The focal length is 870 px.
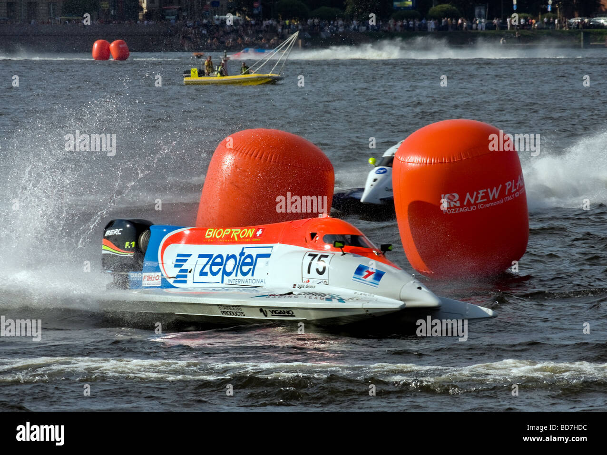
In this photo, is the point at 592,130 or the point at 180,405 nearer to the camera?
the point at 180,405

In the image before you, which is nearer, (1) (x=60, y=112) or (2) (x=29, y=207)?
(2) (x=29, y=207)

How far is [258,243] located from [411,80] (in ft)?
129

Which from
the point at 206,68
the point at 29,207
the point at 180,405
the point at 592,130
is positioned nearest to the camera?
the point at 180,405

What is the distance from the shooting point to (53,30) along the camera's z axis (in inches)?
3052

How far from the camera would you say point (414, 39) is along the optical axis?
240 ft

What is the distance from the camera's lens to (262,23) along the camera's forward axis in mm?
77117

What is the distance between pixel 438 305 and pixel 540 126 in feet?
70.3

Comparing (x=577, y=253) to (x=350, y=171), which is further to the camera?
(x=350, y=171)

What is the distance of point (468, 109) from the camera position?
117 feet

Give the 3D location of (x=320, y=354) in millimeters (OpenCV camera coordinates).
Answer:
(192, 1411, 9602)

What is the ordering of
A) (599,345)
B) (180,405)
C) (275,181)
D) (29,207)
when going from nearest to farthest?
(180,405) < (599,345) < (275,181) < (29,207)

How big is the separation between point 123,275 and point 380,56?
61917 mm

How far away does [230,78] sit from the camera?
42461 millimetres

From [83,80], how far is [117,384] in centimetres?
4213

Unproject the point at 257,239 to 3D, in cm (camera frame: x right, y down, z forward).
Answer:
(-58, 16, 1101)

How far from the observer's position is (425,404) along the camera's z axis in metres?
8.12

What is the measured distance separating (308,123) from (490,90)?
15.2 m

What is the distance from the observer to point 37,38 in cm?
7732

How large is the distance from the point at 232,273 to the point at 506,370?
3.74 m

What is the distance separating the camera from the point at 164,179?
21399mm

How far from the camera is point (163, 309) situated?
11.0 metres

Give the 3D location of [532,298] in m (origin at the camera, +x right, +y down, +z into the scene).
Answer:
(3.08, 0.96, 11.71)
